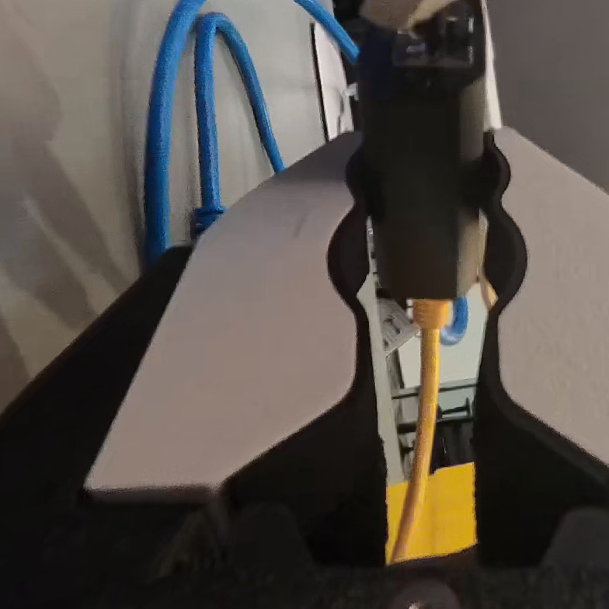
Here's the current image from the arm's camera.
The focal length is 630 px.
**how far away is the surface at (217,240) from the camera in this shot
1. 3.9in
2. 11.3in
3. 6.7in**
1

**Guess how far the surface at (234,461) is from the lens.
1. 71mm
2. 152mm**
1

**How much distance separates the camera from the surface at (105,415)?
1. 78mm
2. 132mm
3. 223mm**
1

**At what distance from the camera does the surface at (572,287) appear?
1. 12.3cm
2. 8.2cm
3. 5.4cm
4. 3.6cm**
2

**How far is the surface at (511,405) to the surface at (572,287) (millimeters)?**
22mm

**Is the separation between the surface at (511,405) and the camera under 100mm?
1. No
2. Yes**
2

